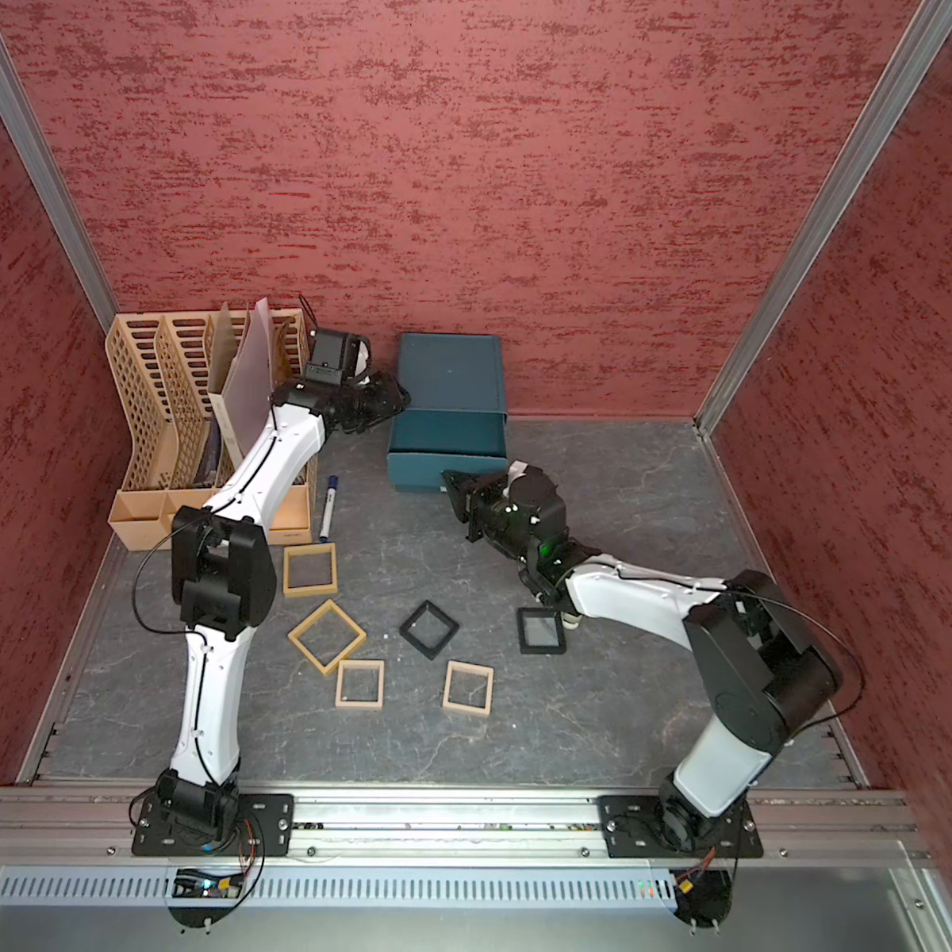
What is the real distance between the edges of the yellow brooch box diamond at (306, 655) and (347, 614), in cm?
8.9
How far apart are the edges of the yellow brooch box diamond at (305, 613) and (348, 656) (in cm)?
9.8
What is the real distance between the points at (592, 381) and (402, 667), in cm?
70.2
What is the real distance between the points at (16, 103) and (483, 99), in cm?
63.6
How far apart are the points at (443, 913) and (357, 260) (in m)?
0.955
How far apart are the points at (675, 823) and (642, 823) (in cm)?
10.8
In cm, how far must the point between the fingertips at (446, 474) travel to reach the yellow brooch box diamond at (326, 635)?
32.5
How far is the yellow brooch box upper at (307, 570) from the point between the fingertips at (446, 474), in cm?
31.2
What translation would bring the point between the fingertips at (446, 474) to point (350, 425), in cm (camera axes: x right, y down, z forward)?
-14.9, -7.7, 0.7
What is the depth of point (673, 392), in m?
1.229
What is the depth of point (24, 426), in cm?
84.1
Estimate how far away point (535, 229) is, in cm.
94.2
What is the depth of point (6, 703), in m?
0.808
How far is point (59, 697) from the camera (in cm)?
91.2
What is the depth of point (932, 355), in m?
0.741
